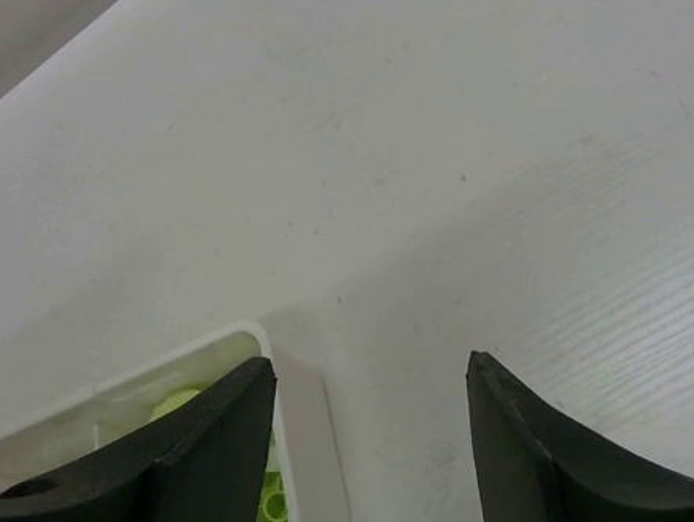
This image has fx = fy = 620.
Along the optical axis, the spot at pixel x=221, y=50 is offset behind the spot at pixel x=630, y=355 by 7.6 in.
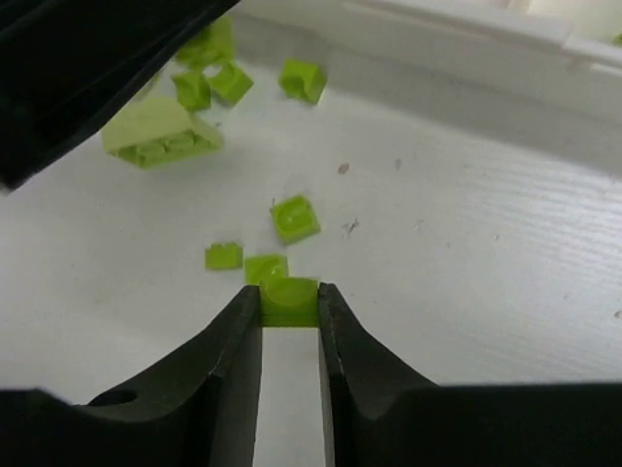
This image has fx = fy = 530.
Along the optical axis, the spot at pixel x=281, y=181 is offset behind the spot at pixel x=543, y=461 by 8.4 in.
